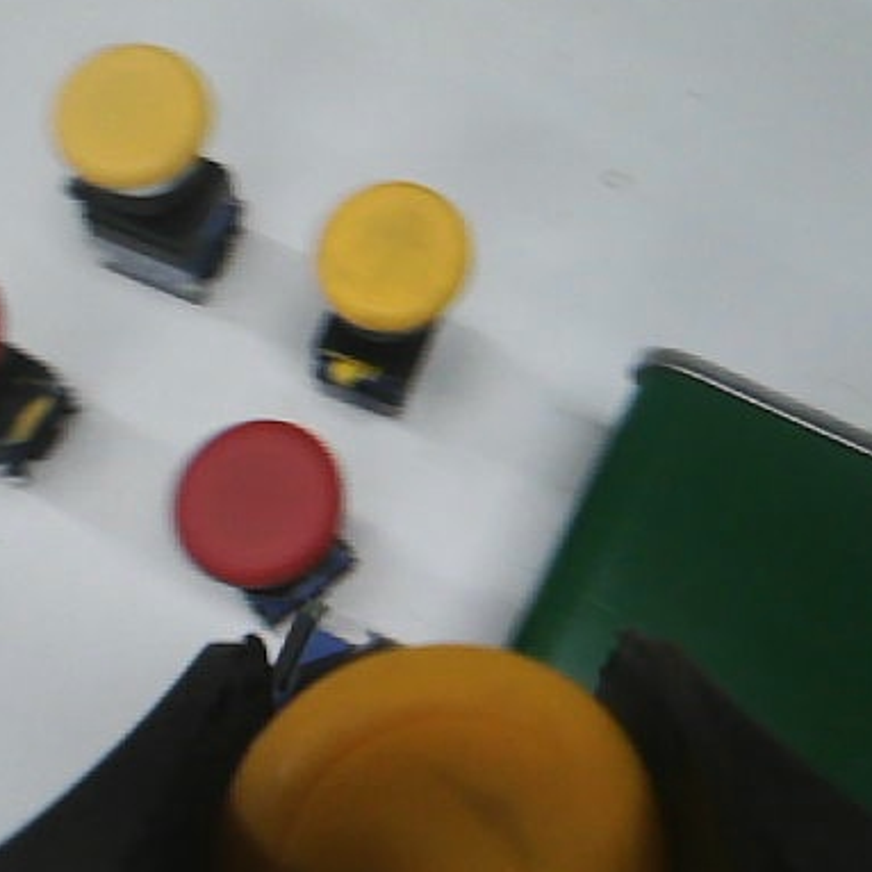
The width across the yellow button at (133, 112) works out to 36 mm.
